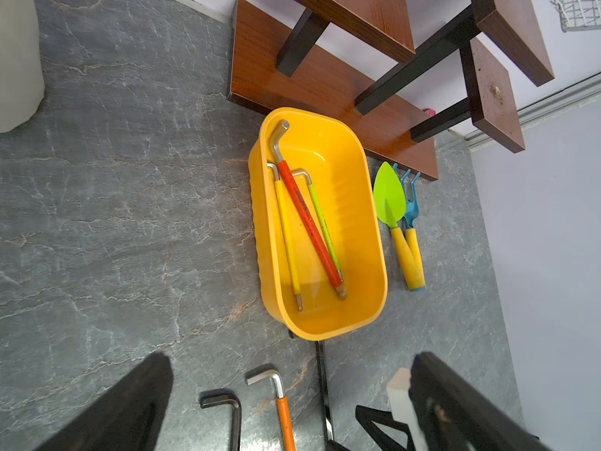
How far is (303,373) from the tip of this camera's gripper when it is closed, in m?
0.248

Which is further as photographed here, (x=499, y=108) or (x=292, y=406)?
(x=499, y=108)

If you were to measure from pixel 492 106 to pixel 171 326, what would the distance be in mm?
507

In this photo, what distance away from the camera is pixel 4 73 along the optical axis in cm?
15.0

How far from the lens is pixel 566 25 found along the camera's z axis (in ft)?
0.925

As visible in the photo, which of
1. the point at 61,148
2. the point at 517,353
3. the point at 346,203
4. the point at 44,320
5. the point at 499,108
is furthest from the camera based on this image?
the point at 517,353

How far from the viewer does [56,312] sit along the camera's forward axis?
197 millimetres

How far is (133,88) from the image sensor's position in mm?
260

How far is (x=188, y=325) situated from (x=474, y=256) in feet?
2.108

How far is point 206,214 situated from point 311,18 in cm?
24.3

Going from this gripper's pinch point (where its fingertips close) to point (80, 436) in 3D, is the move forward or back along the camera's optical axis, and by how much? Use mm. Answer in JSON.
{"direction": "back", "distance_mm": 35}

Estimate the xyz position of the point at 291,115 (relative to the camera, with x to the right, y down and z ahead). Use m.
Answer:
(-0.011, -0.122, 0.299)

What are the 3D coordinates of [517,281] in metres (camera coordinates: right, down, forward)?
(0.524, 0.127, 0.645)

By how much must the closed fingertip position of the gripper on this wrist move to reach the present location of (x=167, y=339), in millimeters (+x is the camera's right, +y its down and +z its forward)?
(-123, 53, 142)

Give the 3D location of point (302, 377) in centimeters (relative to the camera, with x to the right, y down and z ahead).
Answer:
(0.1, 17.3, 31.1)

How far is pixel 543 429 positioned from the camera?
59.0 centimetres

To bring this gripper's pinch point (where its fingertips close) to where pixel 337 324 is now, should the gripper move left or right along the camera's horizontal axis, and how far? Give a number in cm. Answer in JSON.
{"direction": "right", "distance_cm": 4.6}

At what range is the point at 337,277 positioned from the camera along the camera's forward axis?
0.351 m

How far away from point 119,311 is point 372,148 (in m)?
0.419

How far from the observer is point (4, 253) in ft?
0.610

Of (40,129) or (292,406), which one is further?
(292,406)

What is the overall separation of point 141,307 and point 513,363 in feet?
2.628

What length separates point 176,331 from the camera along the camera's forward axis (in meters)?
0.243

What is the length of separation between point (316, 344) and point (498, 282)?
58.8cm

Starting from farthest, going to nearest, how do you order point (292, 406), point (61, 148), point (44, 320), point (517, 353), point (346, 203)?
point (517, 353) → point (346, 203) → point (292, 406) → point (61, 148) → point (44, 320)

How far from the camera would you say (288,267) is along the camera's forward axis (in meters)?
0.324

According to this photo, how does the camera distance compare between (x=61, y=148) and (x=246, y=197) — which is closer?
(x=61, y=148)
